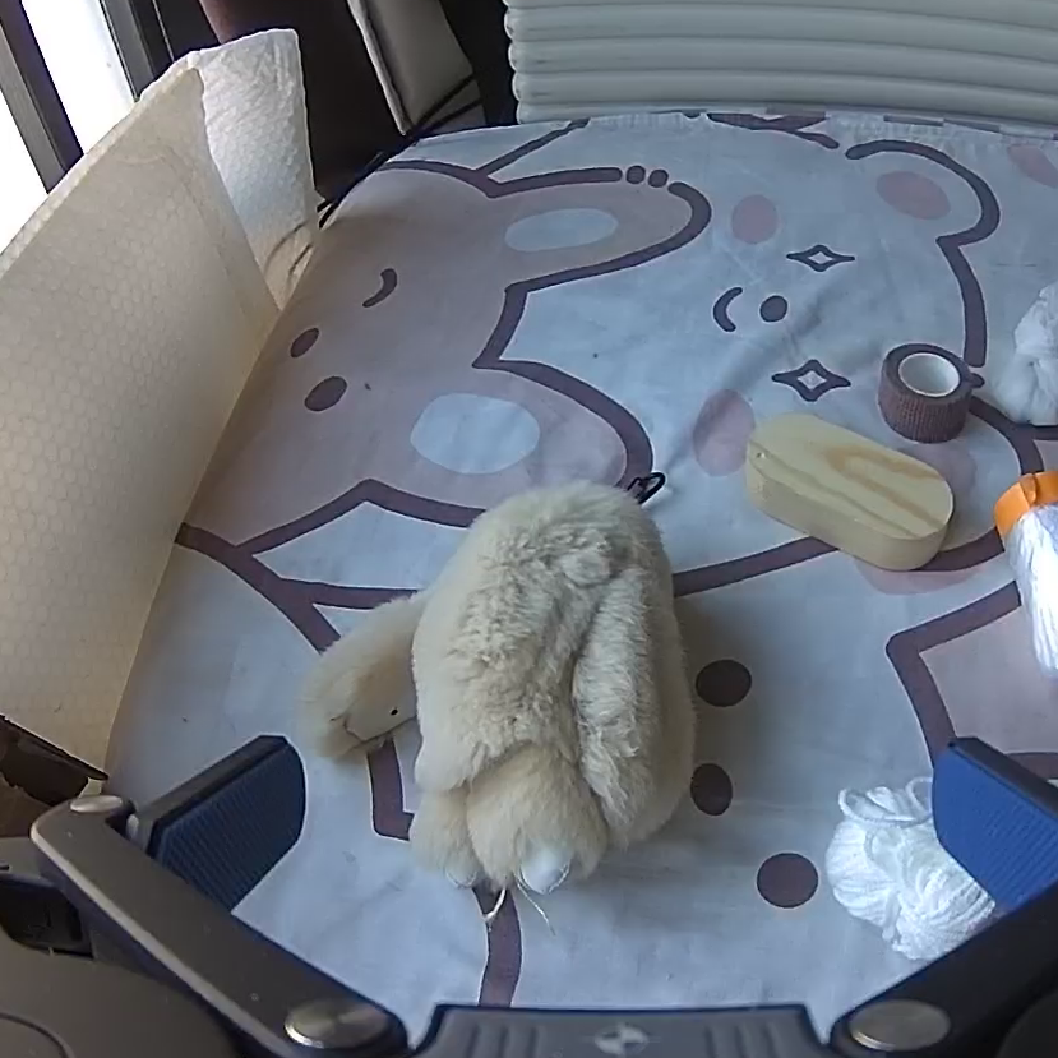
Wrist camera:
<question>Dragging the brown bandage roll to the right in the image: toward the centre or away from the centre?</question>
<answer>Away from the centre</answer>
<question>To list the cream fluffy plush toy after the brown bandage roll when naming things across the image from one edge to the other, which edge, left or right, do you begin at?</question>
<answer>Right</answer>
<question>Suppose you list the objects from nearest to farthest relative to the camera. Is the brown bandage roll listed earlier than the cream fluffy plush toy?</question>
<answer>No</answer>
